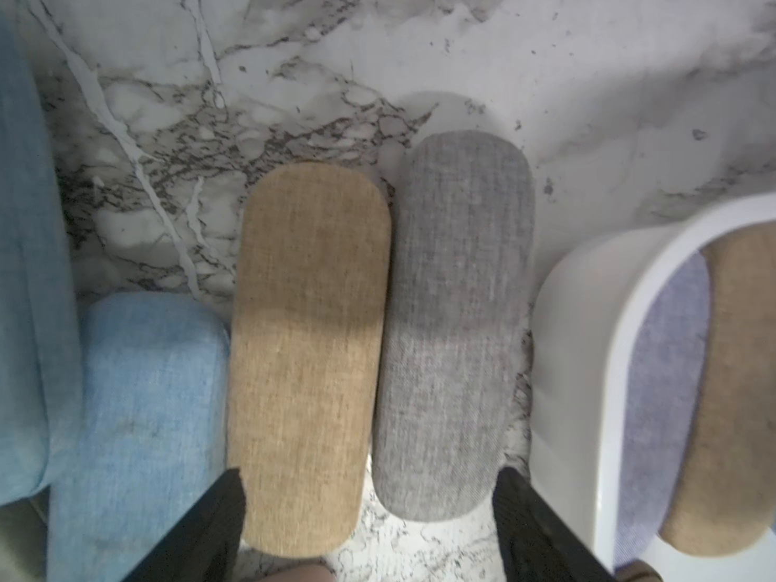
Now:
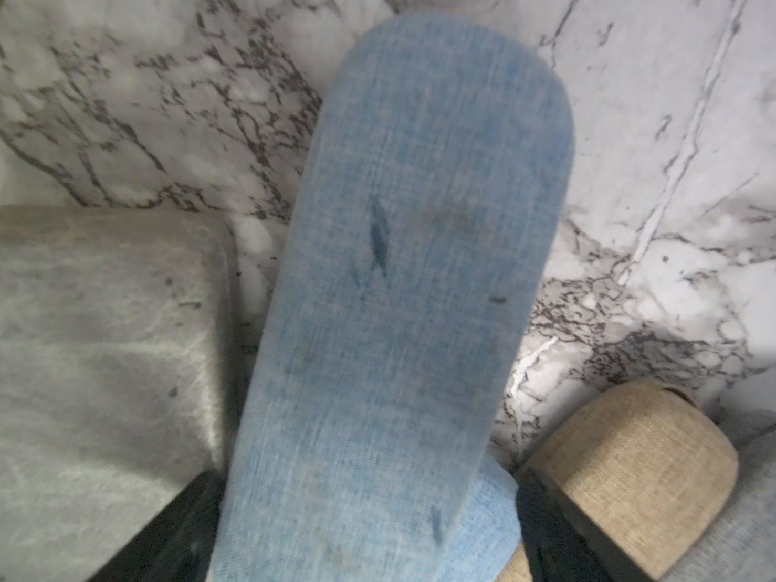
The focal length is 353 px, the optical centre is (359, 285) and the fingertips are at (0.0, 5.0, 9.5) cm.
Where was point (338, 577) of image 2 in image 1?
out of view
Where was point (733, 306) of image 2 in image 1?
[341, 76]
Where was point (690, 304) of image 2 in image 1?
[299, 93]
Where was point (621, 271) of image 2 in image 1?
[212, 96]
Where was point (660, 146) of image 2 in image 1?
out of view
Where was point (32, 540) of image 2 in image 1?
out of view
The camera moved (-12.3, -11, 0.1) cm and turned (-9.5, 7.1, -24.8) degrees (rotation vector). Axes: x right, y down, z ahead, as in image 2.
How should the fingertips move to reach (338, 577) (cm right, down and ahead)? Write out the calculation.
Same point in image 1: out of view, so can't triangulate
Estimated depth ≈ 8.1 cm
Right of the camera ≈ -0.5 cm
Down from the camera ≈ 6.3 cm
From the fingertips = (right, down, depth) - fingertips = (-0.5, 6.3, 8.1) - (0.0, 5.0, 9.5) = (-0.5, 1.3, -1.4) cm
Between the fingers? yes
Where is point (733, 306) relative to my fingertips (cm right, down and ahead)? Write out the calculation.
Same point in image 1: (341, 76)
Lens distortion: small
Corrected for the turn = (341, 76) rotated by (9.5, -7.1, 24.8) degrees = (407, -6)
Disparity in x = 407 - 733 = -326 px
Pixels from centre = 407 - 359 = 48 px
Depth = (focal length · move right - pixels from centre · move ahead) / disparity = (353 · (-12.3) - 48 · 0.1) / (-326) = (-4341.9 - 4.8) / (-326) = -4346.7 / (-326) = 13.3 cm
Right of the camera = (x - centre x) · depth / focal length = (733 - 359) · 13.3 / 353 = 14.1 cm
Down from the camera = (y - centre y) · depth / focal length = (306 - 285) · 13.3 / 353 = 0.8 cm
From the fingertips = (right, down, depth) - fingertips = (14.1, 0.8, 13.3) - (0.0, 5.0, 9.5) = (14.1, -4.2, 3.8) cm
Between the fingers? no
